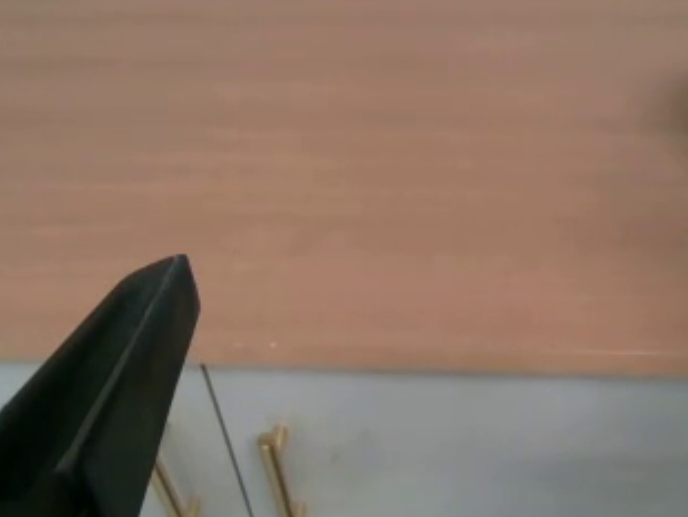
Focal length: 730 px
Prompt: Farther one, pixel (125, 223) or pixel (448, 366)?
A: pixel (125, 223)
B: pixel (448, 366)
Response: A: pixel (125, 223)

Prompt: Please compare pixel (1, 25) and pixel (482, 159) and say which is nearer to the camera.
A: pixel (1, 25)
B: pixel (482, 159)
Response: B: pixel (482, 159)

Prompt: which one is more distant pixel (134, 72) or pixel (212, 440)
A: pixel (212, 440)
B: pixel (134, 72)
Response: B: pixel (134, 72)

Prompt: depth of pixel (237, 469)
A: 1.390 m
B: 0.831 m
C: 0.497 m
D: 0.297 m
Response: C: 0.497 m

Prompt: Now find how far pixel (134, 72) is from pixel (125, 223).
A: 0.104 m
B: 0.248 m
C: 0.161 m
D: 0.384 m
Response: B: 0.248 m

